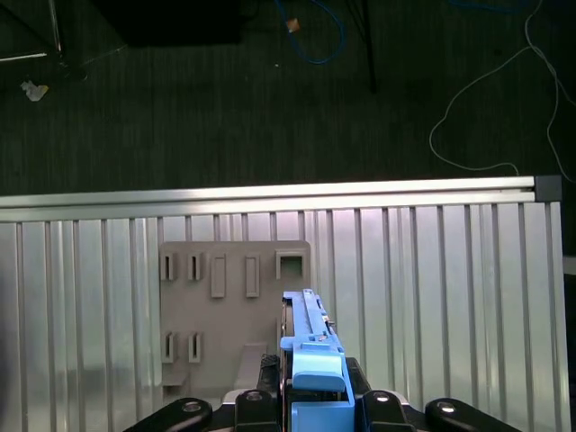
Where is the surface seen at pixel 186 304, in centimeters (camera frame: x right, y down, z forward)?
(-14.0, 11.6, 48.9)

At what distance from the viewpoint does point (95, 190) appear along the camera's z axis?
130.4 centimetres

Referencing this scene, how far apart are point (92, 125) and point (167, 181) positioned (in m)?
0.349

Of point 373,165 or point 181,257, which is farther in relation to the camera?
point 373,165

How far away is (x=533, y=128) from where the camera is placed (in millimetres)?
1361

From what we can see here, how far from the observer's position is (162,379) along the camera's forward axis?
472 mm

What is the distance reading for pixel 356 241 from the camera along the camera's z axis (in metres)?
0.508

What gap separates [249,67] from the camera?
4.350 ft

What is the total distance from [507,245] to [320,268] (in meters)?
0.273

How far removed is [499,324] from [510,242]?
0.120 meters

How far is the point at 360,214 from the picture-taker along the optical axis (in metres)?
0.507

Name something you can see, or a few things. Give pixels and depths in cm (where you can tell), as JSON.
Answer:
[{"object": "disk", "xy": [306, 328]}, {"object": "ribbed table", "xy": [451, 270], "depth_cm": 50.9}, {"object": "grey slotted plate", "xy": [234, 296], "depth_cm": 48.8}]

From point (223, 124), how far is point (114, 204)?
88.7cm

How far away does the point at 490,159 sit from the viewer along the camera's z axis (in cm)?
135.2

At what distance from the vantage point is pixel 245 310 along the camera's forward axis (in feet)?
1.603

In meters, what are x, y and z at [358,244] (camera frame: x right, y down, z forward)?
(0.100, 0.034, 0.509)

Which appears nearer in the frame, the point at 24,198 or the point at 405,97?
the point at 24,198

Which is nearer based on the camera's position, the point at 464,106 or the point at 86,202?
the point at 86,202
